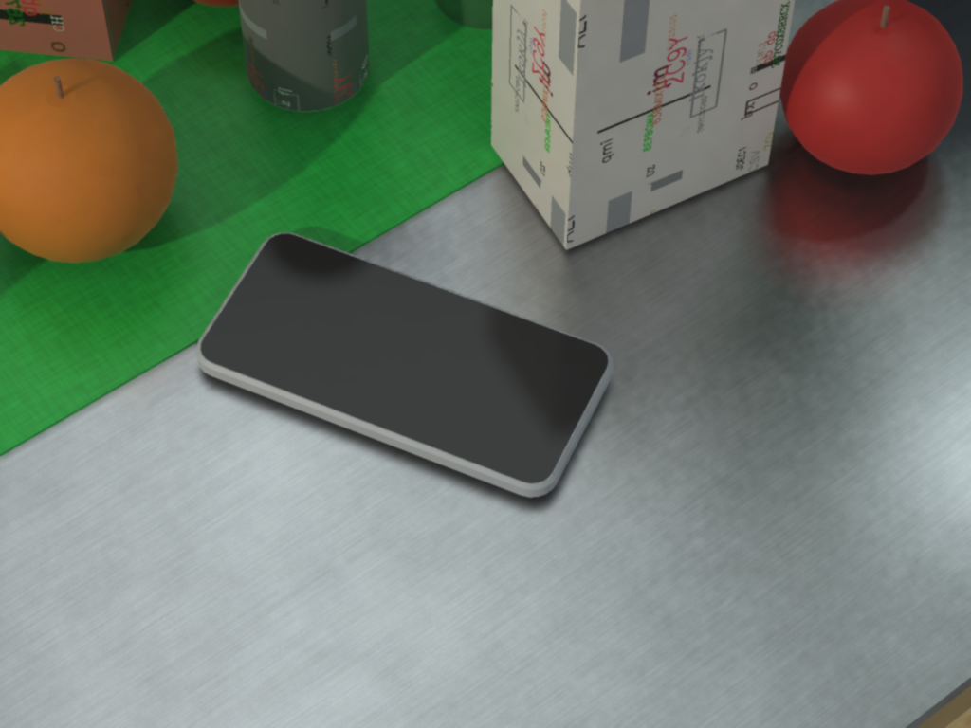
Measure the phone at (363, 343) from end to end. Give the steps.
Actual size ≈ 15.3 cm
Endpoints: (231, 293), (584, 429)
Apparent size = √((584 - 231)² + (429 - 293)²) = 378 px
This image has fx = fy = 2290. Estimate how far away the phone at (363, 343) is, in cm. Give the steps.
Distance = focal length × actual size / apparent size = 2290 × 15.3 / 378 = 92.7 cm
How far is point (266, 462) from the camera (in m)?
0.875
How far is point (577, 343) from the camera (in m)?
0.897
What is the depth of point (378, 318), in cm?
90.3
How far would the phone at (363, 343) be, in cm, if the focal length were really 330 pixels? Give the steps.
Distance = focal length × actual size / apparent size = 330 × 15.3 / 378 = 13.4 cm
